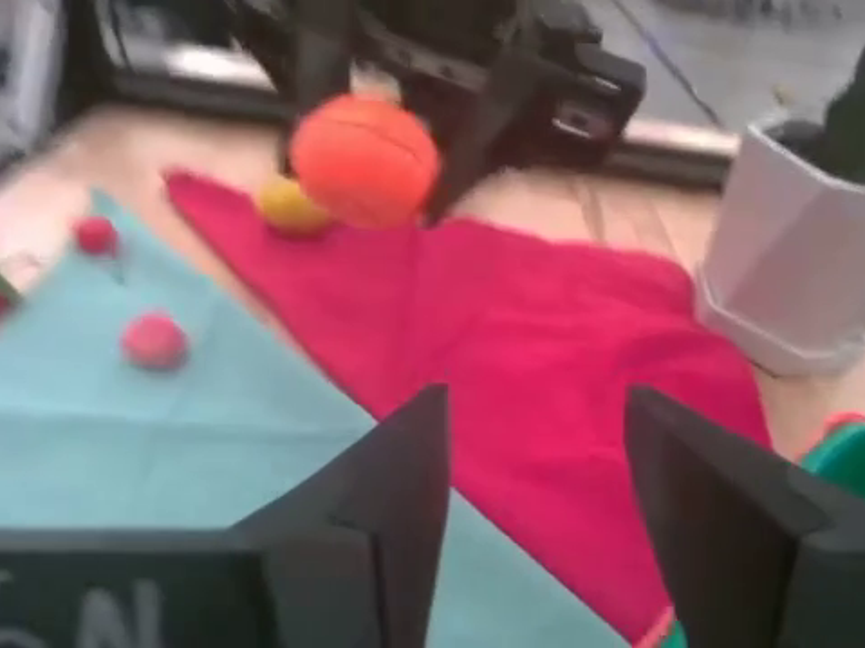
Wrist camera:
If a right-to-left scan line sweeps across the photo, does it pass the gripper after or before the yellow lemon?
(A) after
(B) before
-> B
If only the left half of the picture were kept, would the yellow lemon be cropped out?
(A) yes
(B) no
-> B
